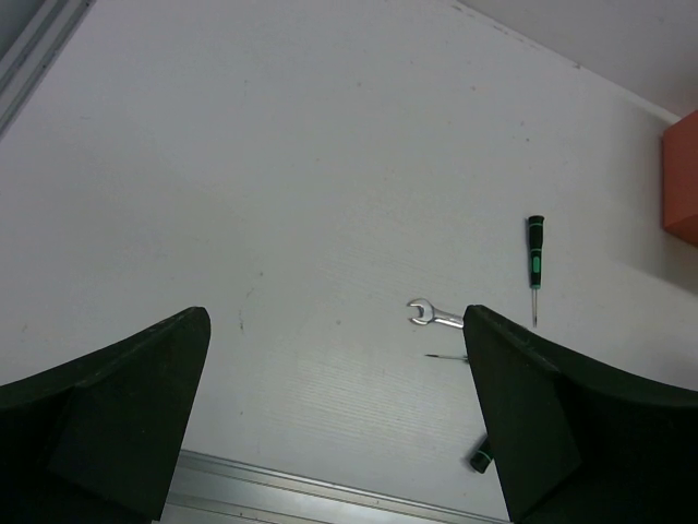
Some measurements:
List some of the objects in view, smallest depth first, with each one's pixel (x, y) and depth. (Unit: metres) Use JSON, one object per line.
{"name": "silver wrench", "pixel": [429, 313], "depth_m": 0.463}
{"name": "black and green screwdriver", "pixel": [534, 223], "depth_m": 0.541}

